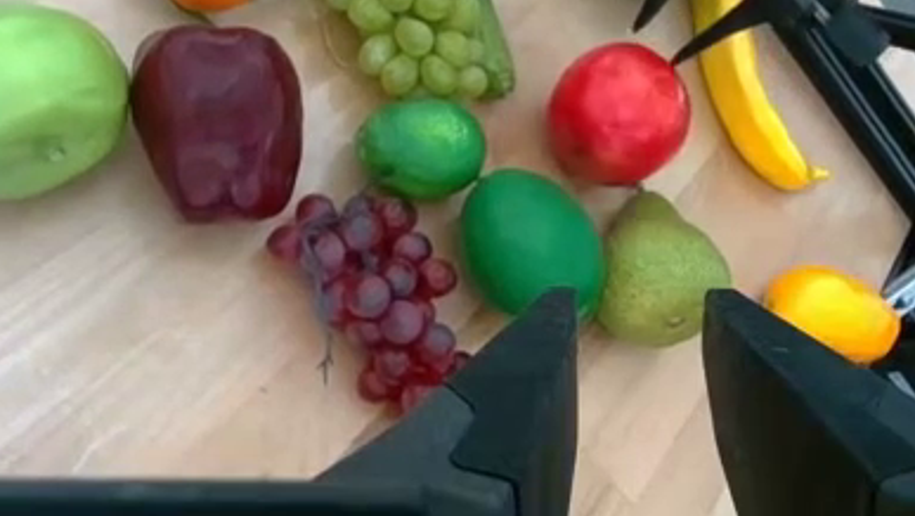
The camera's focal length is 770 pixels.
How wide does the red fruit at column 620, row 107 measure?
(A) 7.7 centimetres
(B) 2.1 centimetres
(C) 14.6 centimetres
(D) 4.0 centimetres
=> (A)
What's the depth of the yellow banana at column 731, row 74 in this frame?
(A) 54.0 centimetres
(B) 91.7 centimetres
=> (A)
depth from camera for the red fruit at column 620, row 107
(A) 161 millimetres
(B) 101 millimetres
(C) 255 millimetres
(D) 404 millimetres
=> (D)
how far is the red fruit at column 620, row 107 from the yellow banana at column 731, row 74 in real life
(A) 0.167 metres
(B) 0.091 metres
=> (A)
